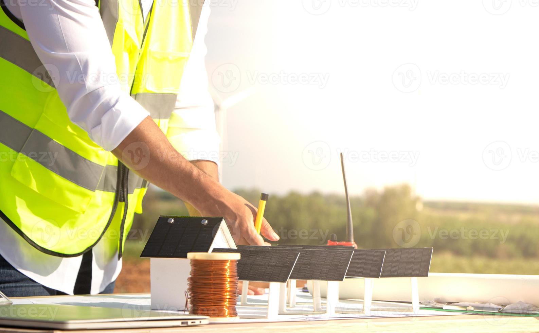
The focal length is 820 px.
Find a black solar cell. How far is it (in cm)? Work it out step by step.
Position in the image: (263, 264)
Edges: (213, 251), (292, 267)
Size in the image = √((292 - 213)² + (267 - 251)²) = 81 px
Real size ≈ 13.3 cm
Depth = focal length · real size / size in the image = 820 · 13.3 / 81 = 134.6 cm
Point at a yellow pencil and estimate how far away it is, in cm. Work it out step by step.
Position in the image: (260, 212)
Edges: (256, 231), (264, 193)
Size in the image = √((264 - 256)² + (231 - 193)²) = 39 px
Real size ≈ 7.7 cm
Depth = focal length · real size / size in the image = 820 · 7.7 / 39 = 161.9 cm
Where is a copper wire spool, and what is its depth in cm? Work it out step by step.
Position in the image: (213, 284)
Edges: (213, 253), (214, 318)
Size in the image = √((214 - 213)² + (318 - 253)²) = 65 px
Real size ≈ 9.9 cm
Depth = focal length · real size / size in the image = 820 · 9.9 / 65 = 124.9 cm
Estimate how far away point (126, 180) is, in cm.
191.4
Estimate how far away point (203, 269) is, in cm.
126.2
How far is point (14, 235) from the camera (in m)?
1.74
